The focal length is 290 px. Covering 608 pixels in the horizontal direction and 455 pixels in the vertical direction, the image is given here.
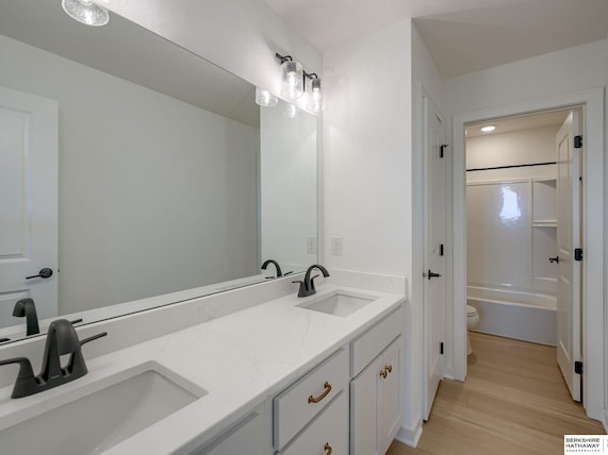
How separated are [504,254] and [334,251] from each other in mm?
2714

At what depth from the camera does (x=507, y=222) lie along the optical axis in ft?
11.4

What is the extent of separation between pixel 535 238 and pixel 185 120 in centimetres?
381

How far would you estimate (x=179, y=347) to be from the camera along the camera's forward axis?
3.13 feet

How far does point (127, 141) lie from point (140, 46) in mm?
367

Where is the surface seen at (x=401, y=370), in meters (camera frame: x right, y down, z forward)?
(0.54, 0.80, 1.60)

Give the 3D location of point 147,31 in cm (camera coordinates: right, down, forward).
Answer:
(-58, -72, 105)

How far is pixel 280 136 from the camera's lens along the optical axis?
1670 millimetres

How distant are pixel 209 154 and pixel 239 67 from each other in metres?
0.47

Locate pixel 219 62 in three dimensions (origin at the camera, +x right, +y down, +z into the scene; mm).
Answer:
(-382, -751, 1298)

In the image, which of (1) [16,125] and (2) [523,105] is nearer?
(1) [16,125]

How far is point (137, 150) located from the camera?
104cm

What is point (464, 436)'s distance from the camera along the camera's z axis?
66.3 inches

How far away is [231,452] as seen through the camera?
2.11 feet

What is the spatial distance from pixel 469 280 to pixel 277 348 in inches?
138

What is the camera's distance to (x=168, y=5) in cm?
110

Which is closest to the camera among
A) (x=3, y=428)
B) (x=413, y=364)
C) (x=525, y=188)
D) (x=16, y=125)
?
(x=3, y=428)

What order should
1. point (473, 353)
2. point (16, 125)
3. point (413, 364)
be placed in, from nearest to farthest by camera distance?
point (16, 125) → point (413, 364) → point (473, 353)

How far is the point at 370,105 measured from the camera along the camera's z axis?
1729mm

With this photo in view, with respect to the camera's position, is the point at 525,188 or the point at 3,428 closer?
the point at 3,428

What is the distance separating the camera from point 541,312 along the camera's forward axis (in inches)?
116

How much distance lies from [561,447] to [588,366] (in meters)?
0.57

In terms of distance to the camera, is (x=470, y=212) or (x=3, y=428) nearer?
(x=3, y=428)
